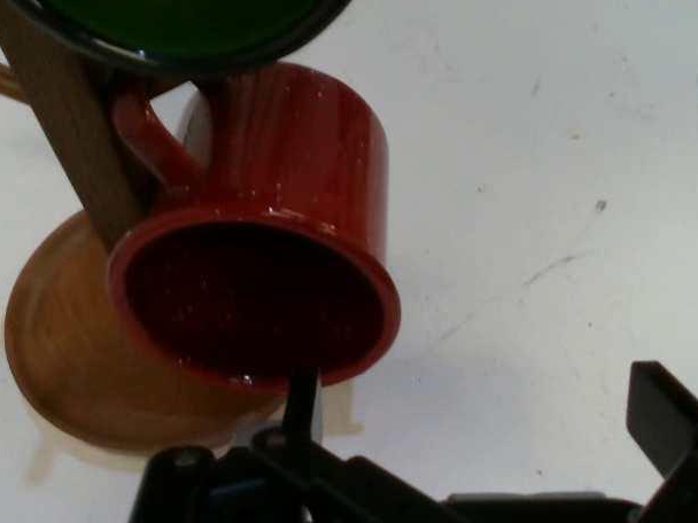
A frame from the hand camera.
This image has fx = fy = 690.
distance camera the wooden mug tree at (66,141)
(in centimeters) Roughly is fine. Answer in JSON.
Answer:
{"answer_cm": 22}
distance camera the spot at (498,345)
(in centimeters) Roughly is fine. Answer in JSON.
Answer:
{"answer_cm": 32}
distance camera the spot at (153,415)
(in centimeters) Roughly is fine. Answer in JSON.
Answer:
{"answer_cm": 29}
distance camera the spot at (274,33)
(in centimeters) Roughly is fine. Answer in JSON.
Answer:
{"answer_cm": 16}
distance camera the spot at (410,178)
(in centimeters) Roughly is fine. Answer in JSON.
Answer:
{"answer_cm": 38}
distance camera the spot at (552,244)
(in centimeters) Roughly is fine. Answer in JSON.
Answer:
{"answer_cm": 35}
